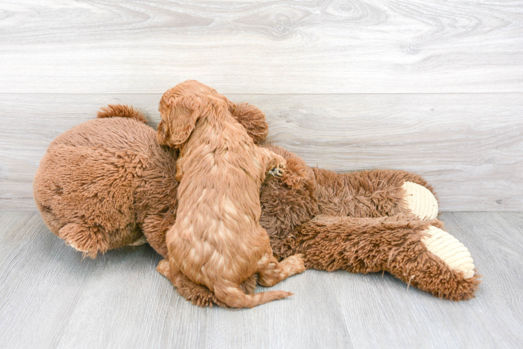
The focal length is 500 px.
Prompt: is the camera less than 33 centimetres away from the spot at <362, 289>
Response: No

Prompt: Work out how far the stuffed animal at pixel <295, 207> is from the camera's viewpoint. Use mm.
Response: The camera is 785 millimetres from the stuffed animal at pixel <295, 207>.

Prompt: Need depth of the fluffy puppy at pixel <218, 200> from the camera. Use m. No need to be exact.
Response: Maybe 0.68 metres.

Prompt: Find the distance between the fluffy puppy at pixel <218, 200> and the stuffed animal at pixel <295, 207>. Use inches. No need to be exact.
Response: ~6 inches

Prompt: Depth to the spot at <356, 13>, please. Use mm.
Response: I'd say 791 millimetres.

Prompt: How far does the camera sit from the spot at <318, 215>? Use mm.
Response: Roughly 813 millimetres from the viewpoint.

